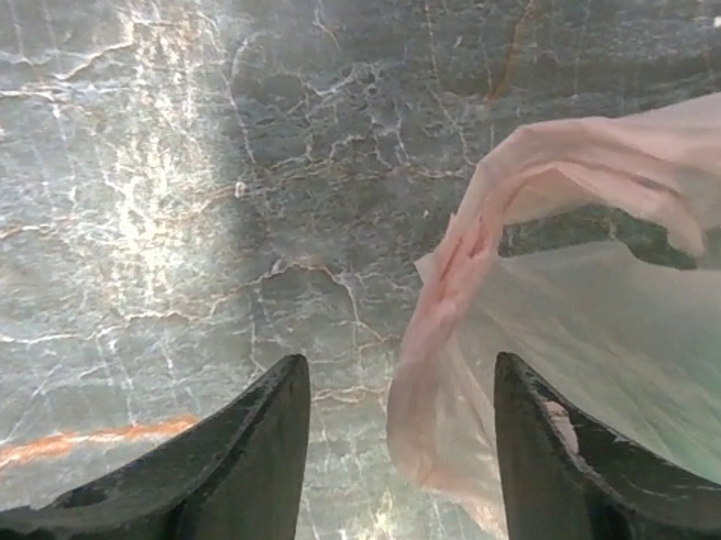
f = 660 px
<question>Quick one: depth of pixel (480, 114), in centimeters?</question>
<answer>Looks like 14.9 centimeters.</answer>
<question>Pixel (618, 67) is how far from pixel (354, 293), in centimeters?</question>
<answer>Looks like 8.1 centimeters.</answer>
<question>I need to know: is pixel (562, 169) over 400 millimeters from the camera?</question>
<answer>No.</answer>
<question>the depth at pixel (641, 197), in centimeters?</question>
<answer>The depth is 15.9 centimeters.</answer>
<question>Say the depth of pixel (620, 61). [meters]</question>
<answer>0.147 meters, roughly.</answer>
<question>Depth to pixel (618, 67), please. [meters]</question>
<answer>Roughly 0.147 meters from the viewpoint.</answer>
